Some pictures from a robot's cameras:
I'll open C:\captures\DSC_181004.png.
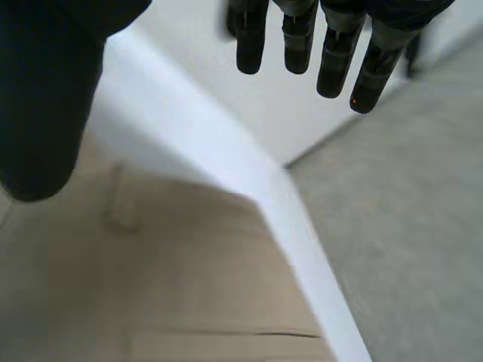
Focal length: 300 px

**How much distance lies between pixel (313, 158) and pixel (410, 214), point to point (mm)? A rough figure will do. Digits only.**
315

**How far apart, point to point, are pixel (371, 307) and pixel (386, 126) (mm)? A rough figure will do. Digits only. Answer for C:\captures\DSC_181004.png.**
436

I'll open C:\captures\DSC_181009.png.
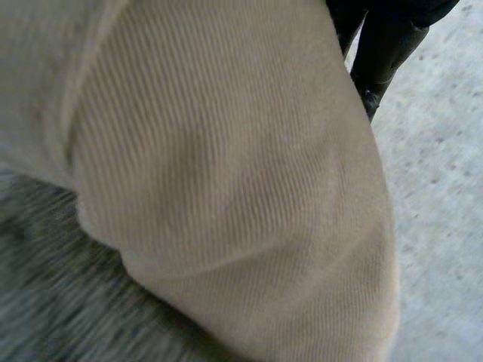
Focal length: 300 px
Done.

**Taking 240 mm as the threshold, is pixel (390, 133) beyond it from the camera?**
yes

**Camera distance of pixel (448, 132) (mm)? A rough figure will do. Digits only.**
489

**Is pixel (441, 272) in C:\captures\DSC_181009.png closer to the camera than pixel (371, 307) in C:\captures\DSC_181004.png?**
yes

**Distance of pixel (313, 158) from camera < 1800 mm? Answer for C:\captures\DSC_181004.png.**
yes

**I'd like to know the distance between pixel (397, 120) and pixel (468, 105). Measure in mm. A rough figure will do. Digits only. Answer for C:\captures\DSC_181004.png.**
142

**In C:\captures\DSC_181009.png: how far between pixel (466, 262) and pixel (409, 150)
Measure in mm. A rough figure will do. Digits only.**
185

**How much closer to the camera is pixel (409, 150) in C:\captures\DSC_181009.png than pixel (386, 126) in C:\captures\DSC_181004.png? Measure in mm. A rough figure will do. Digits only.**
260

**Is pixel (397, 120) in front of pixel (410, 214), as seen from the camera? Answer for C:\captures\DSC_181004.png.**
no

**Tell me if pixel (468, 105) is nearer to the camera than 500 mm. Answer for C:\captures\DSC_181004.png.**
no

